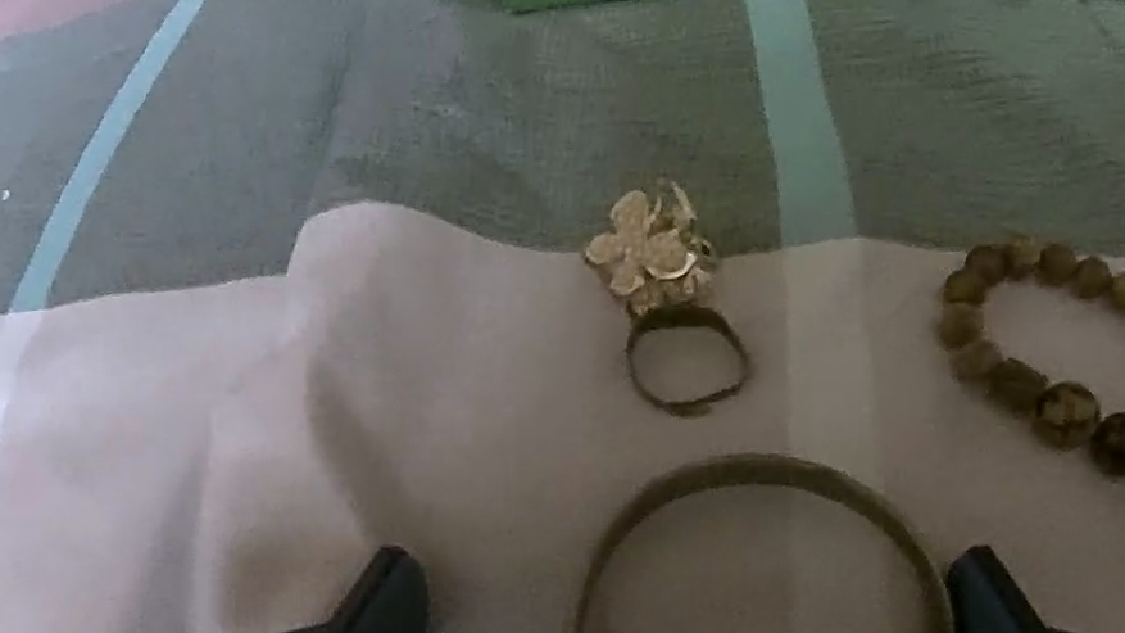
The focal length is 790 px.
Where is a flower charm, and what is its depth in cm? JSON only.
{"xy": [653, 258], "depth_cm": 14.3}
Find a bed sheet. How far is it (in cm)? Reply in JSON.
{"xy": [254, 200], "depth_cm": 16.2}
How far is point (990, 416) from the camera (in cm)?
12.8
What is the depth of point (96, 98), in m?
0.194
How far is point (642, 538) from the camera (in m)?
0.119
